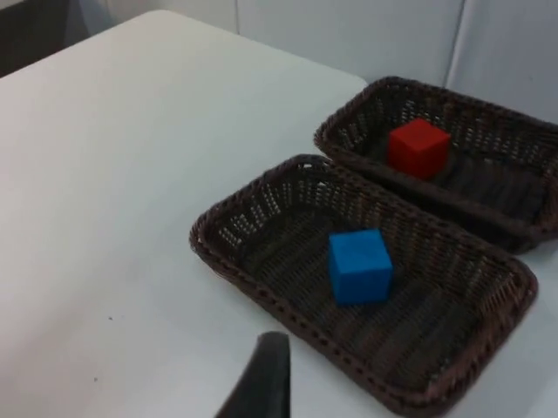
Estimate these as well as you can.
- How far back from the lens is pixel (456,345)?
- Roughly 47.6 cm.
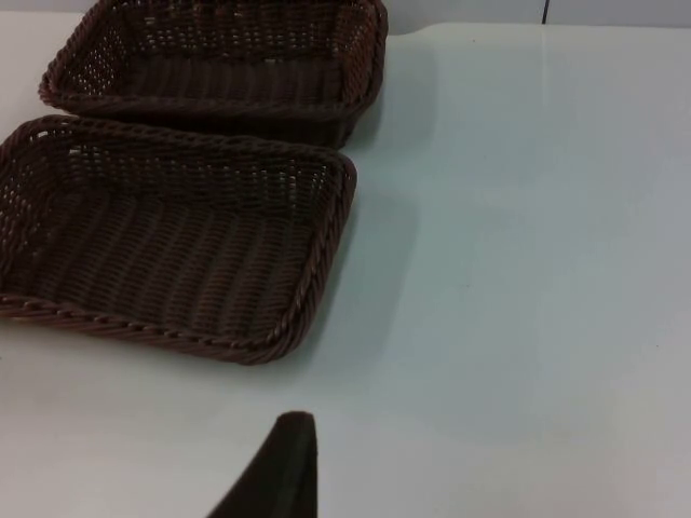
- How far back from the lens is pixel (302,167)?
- Roughly 50.4 cm.
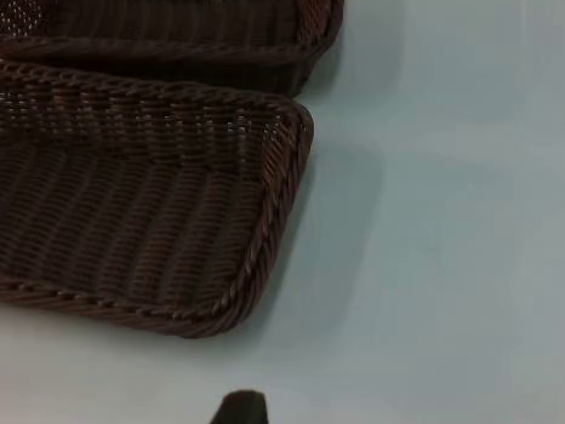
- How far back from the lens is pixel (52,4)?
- Roughly 68.0 cm.
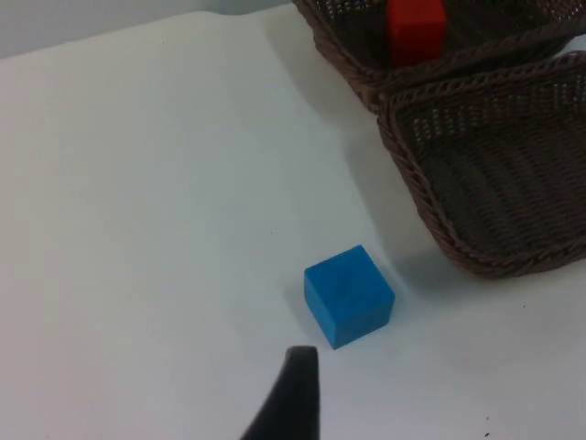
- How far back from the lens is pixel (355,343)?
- Roughly 43.2 cm.
